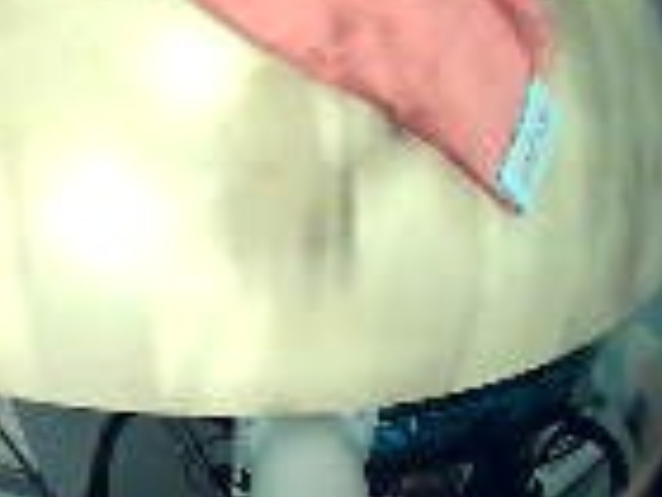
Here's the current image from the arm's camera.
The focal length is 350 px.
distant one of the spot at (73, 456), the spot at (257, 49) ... the spot at (73, 456)
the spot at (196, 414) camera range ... 27.3 cm
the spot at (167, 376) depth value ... 25.6 cm
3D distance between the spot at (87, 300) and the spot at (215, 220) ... 11.6 cm
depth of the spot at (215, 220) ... 23.0 cm
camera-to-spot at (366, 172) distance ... 25.0 cm
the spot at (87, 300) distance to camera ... 22.1 cm
